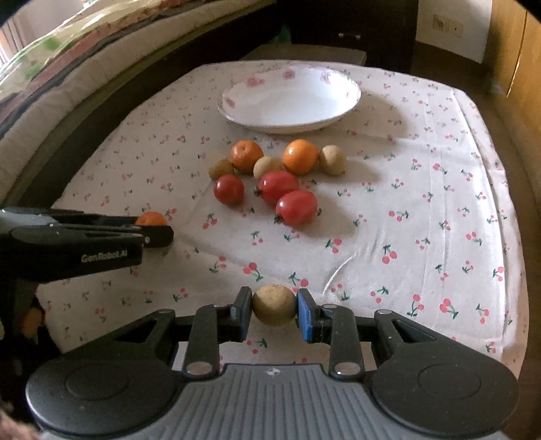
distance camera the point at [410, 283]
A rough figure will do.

17 centimeters

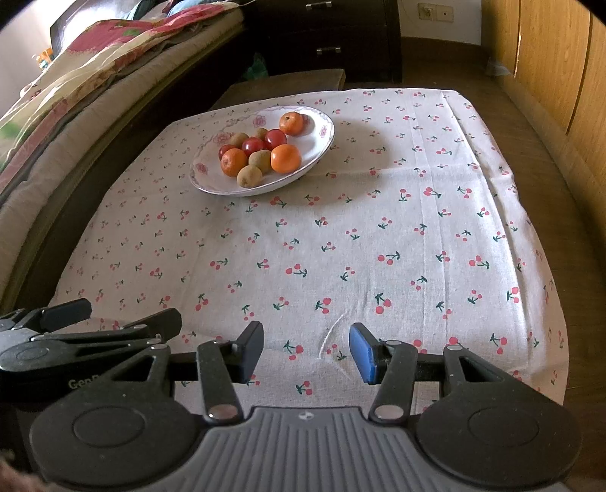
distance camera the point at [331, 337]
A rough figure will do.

21 centimeters

